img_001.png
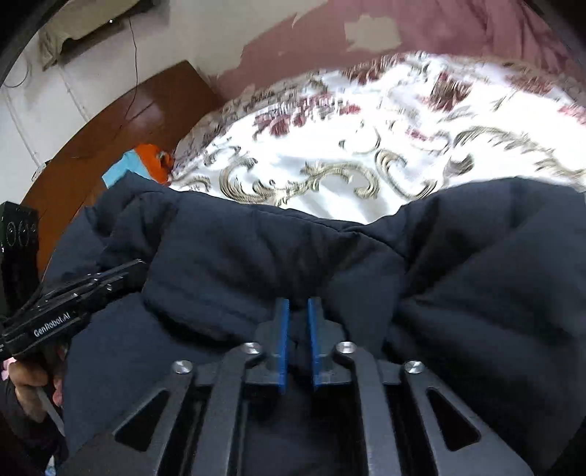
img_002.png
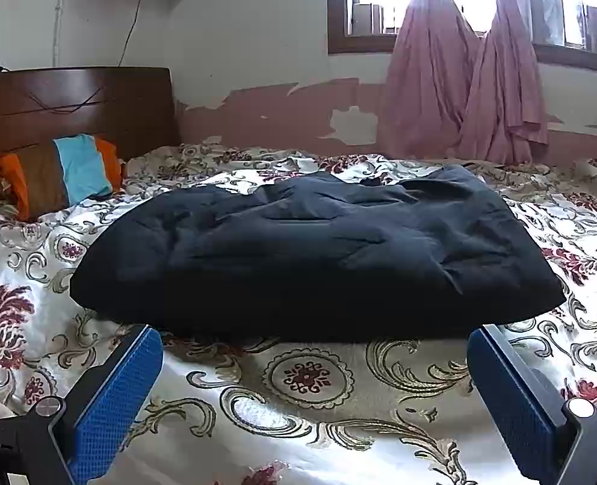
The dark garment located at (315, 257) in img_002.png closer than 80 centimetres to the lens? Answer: Yes.
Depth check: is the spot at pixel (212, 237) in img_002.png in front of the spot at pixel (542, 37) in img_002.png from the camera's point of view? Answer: Yes.
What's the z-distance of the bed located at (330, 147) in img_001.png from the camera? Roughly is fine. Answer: 21 centimetres.
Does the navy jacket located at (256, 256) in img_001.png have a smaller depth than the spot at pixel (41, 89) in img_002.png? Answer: Yes.
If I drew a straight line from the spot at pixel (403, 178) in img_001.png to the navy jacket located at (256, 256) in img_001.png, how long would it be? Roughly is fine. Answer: 15 centimetres.
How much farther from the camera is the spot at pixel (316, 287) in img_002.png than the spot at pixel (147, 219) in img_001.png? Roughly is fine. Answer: 17 centimetres.
